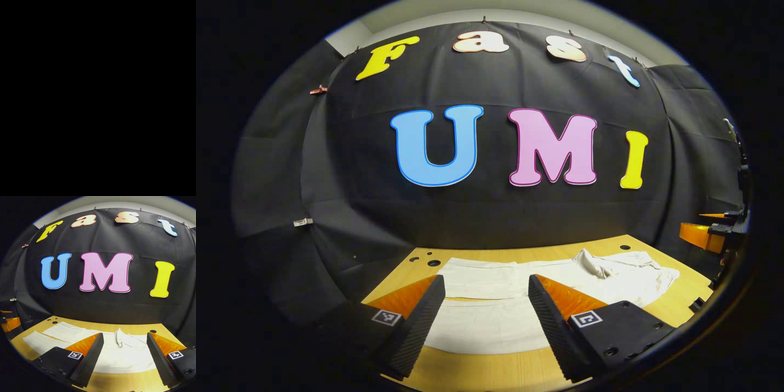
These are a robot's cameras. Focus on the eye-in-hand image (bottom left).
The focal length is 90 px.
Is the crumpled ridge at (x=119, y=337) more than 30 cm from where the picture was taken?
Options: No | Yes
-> Yes
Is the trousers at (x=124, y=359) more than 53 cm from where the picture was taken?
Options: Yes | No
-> No
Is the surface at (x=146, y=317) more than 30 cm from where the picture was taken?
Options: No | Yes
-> Yes
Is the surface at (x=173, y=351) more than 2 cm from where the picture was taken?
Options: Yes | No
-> Yes
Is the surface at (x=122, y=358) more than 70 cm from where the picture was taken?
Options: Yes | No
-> No
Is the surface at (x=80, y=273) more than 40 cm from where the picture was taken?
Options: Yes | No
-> Yes
